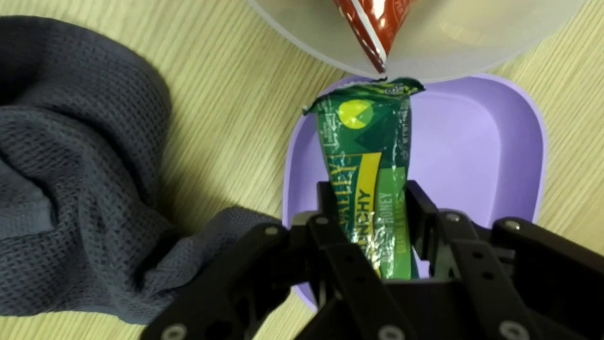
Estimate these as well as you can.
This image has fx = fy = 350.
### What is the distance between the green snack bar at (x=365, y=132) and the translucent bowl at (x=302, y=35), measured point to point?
63 mm

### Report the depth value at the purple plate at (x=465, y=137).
267 mm

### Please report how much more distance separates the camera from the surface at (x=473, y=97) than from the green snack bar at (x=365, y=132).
102 mm

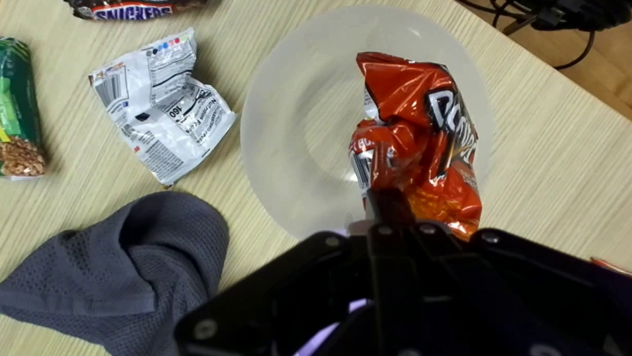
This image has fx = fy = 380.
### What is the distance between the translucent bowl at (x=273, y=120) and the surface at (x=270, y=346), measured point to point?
275 mm

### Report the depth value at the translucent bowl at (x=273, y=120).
348 mm

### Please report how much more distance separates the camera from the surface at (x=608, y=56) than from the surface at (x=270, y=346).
974 mm

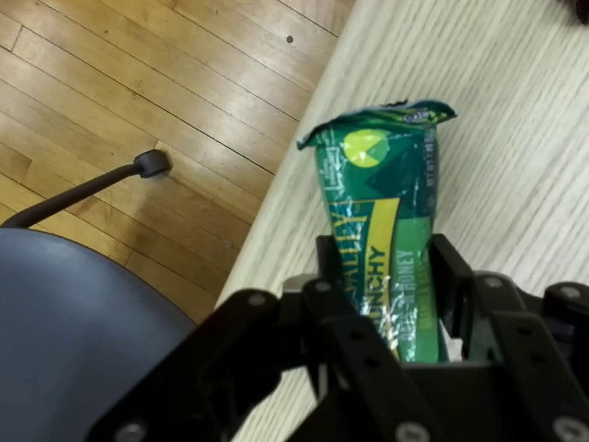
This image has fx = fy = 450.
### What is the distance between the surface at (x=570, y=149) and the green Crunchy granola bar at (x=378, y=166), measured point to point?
98 mm

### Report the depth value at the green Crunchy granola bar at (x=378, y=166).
153 mm

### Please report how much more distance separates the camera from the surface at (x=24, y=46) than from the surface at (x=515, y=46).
656 mm

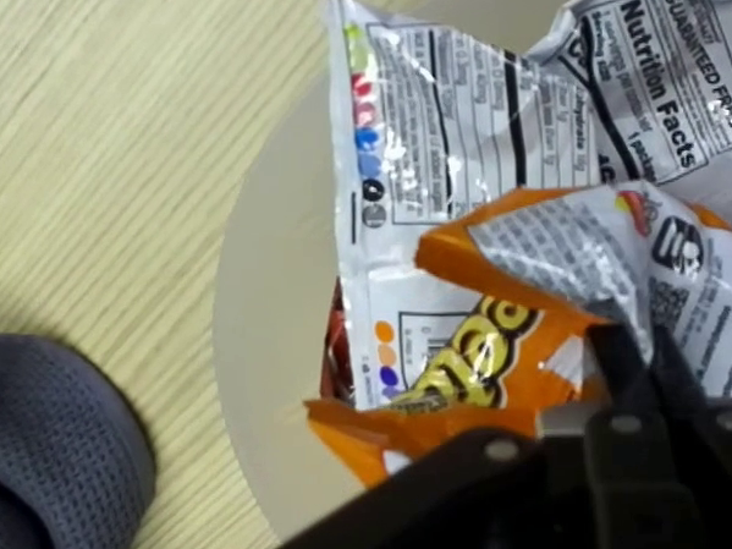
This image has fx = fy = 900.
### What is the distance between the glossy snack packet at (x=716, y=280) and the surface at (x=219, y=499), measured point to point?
262 mm

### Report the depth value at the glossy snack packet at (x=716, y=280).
163 mm

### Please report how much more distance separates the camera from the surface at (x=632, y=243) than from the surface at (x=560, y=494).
45 mm

